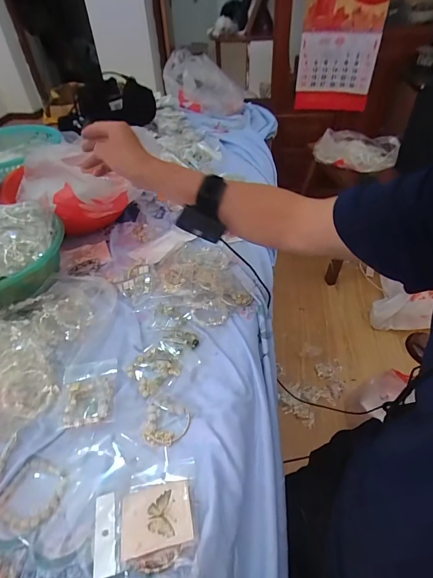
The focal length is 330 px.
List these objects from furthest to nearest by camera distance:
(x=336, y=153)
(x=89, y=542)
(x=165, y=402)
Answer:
(x=336, y=153), (x=165, y=402), (x=89, y=542)

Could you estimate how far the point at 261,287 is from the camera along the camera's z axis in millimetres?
567

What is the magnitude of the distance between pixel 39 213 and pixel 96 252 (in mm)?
129

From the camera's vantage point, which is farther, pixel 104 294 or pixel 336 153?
pixel 336 153

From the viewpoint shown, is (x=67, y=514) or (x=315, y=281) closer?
(x=67, y=514)

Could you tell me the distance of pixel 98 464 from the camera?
369mm

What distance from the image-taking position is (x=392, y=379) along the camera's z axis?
1051 millimetres

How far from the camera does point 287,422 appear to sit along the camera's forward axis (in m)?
1.099

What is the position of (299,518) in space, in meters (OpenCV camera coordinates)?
(0.107, 0.297, 0.431)

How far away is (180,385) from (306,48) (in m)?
1.829

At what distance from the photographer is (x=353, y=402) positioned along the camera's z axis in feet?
3.496

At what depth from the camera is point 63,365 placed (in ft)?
1.524

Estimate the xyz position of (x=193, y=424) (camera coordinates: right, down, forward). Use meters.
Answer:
(-0.028, 0.162, 0.396)

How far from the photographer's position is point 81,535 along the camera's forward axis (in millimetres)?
325

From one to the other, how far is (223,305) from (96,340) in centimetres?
20.3

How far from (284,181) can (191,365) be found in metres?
1.491

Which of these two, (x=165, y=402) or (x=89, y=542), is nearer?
(x=89, y=542)

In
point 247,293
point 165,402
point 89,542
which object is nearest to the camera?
point 89,542

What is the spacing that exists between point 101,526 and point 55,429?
4.97 inches

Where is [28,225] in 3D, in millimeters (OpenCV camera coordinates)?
(-315, -106, 550)

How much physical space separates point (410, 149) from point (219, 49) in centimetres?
155.2

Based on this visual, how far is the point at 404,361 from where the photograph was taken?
1.168 meters

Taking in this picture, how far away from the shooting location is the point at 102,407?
412 millimetres
